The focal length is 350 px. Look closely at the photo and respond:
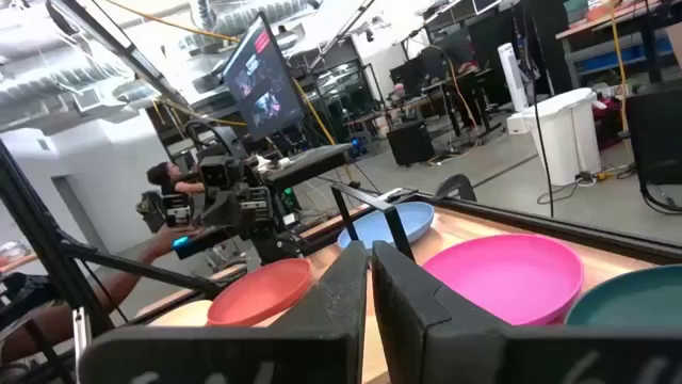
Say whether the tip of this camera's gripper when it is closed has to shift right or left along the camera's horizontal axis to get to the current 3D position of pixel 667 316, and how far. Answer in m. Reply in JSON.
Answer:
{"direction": "right", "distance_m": 0.270}

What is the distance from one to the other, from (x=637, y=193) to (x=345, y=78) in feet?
11.69

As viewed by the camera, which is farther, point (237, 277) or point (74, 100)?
point (74, 100)

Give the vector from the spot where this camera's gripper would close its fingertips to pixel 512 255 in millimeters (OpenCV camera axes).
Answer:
(215, 62, 341)

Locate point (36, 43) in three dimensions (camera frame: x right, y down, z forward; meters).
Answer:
(-2.822, -1.401, 3.189)

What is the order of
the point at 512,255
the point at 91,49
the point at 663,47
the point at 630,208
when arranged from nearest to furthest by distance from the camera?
the point at 512,255 < the point at 630,208 < the point at 663,47 < the point at 91,49

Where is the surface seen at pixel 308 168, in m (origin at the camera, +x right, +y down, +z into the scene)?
(-0.107, -0.088, 1.190)

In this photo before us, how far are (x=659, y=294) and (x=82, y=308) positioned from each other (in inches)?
34.56

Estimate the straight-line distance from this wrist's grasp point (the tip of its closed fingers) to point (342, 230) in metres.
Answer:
0.68

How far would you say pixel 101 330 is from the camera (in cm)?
69.1

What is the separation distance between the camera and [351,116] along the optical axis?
4.83m

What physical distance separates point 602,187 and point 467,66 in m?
2.55

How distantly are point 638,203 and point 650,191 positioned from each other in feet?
0.38

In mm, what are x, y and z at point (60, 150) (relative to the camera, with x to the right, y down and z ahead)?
(-3215, -492, 3931)

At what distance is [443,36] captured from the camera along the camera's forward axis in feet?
14.74

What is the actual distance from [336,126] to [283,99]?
143.61 inches

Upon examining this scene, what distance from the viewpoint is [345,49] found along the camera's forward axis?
4.74m

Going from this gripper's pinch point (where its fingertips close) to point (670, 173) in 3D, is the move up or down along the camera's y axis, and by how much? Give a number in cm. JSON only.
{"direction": "up", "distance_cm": 13.0}

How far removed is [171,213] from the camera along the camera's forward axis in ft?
1.94

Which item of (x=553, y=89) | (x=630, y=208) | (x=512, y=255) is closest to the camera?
(x=512, y=255)

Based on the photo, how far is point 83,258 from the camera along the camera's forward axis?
26.06 inches

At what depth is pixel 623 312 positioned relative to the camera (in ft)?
1.01

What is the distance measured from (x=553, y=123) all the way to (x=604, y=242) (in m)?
2.30

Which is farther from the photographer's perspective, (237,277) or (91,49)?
(91,49)

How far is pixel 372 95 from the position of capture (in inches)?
188.31

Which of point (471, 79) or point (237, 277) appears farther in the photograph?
point (471, 79)

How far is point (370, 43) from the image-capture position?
15.702ft
